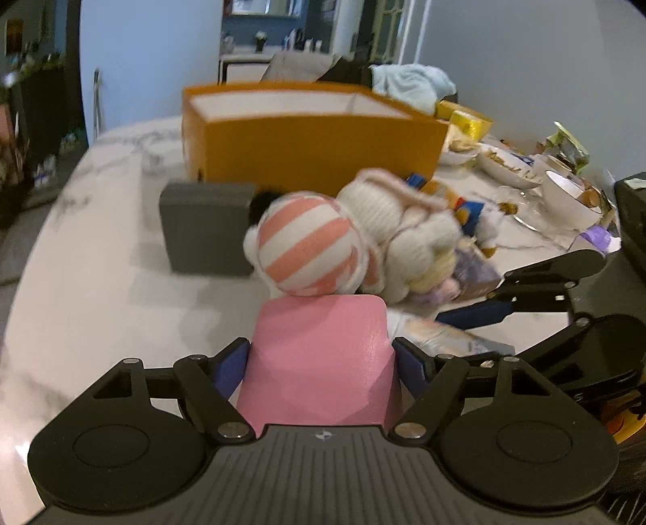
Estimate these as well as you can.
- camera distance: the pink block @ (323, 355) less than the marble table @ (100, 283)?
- yes
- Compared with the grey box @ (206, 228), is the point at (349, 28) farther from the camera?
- yes
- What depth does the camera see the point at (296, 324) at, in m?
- 0.134 m
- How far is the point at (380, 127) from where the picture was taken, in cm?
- 28.2 cm
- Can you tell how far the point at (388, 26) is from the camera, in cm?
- 148.0 cm
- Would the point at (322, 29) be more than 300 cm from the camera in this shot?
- no
